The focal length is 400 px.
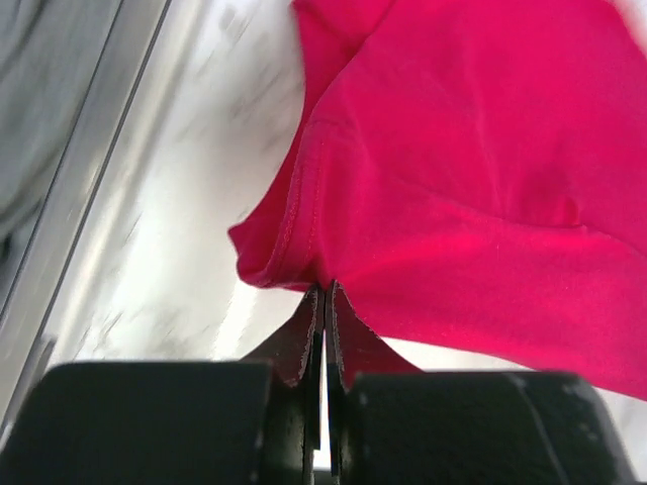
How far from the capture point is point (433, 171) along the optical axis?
0.831 ft

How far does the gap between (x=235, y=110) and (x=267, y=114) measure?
20 mm

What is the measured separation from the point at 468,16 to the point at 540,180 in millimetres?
129

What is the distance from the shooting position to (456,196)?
26.0 cm

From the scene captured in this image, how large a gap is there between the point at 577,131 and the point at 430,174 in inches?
5.92

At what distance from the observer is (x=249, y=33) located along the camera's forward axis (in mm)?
230

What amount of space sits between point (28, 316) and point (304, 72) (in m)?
0.213

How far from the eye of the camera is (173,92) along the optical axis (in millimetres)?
221

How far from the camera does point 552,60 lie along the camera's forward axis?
299mm

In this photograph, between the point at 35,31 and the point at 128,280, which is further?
the point at 128,280

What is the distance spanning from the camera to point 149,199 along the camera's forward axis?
0.228 metres

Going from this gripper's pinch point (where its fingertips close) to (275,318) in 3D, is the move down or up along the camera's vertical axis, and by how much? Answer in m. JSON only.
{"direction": "down", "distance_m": 0.033}

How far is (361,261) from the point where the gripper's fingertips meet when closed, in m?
0.082

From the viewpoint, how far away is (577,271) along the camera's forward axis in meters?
0.313

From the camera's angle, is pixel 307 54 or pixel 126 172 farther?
pixel 307 54

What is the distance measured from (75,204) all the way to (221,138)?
0.088 m

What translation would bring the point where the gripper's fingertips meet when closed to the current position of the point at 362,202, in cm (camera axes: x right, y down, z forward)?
(2.1, -4.2, 7.6)

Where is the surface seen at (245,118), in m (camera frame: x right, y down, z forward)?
(-0.051, -0.076, 0.239)

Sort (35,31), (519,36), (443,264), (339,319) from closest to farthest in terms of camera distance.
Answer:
1. (339,319)
2. (35,31)
3. (443,264)
4. (519,36)

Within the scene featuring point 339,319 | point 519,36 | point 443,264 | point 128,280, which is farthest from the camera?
point 519,36

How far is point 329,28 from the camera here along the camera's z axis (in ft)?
0.787

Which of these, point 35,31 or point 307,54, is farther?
point 307,54

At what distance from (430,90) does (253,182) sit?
128mm

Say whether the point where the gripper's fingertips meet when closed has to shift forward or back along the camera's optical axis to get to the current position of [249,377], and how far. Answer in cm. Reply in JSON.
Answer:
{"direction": "back", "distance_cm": 11.5}

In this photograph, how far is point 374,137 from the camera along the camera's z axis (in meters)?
0.236

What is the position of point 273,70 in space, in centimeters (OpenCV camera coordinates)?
(-3.4, -10.6, 24.0)

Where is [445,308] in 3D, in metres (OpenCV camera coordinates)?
(0.080, 0.044, 0.271)
